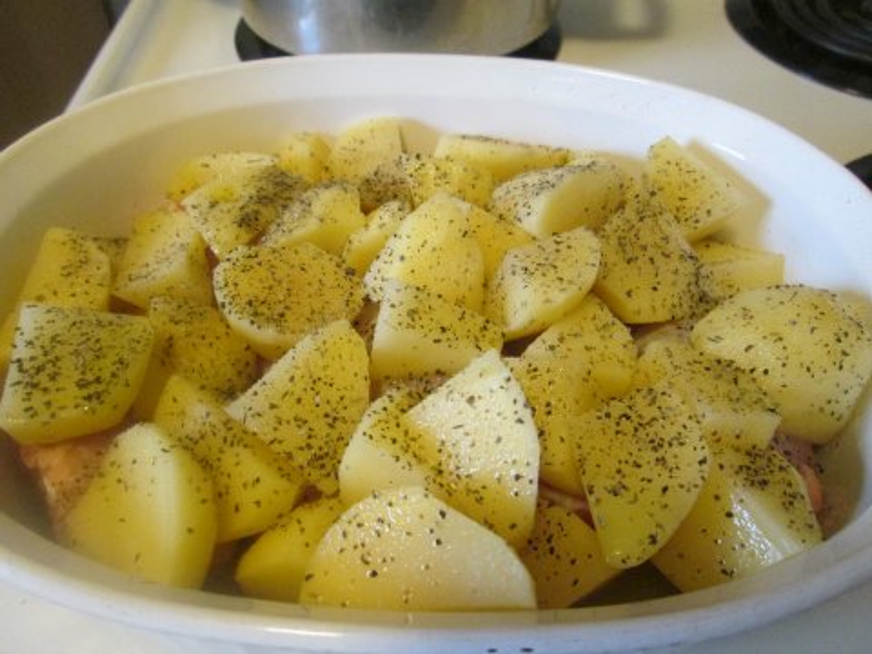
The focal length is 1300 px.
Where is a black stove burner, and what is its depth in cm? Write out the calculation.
Location: (269, 49)
Endpoints: (237, 46), (560, 42)
Span in the image = sqrt((560 - 237)^2 + (46 - 42)^2) = 323 px
Real span: about 18.0 cm
Distance from the camera = focal length * real span / span in the image = 1300 * 18.0 / 323 = 72.4 cm
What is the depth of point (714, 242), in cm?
58.7
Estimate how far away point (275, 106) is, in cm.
60.9
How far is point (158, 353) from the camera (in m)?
0.515
